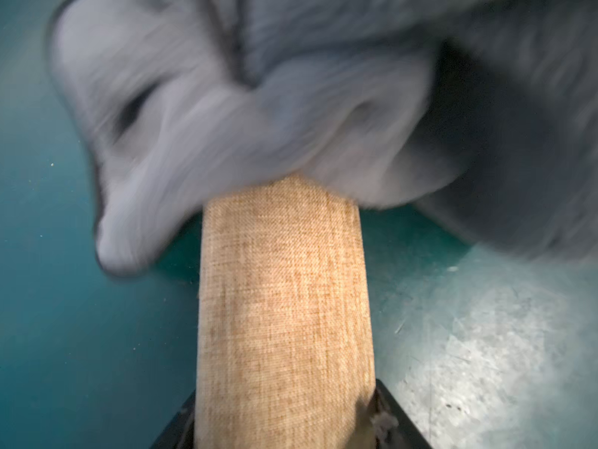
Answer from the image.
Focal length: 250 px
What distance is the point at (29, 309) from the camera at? 14.4 cm
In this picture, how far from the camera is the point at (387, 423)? 7.7 cm
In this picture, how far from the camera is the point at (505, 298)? 10.8 cm
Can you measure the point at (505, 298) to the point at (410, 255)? 3.9 cm
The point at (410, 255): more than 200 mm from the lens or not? Nope
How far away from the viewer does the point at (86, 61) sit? 7.1 cm
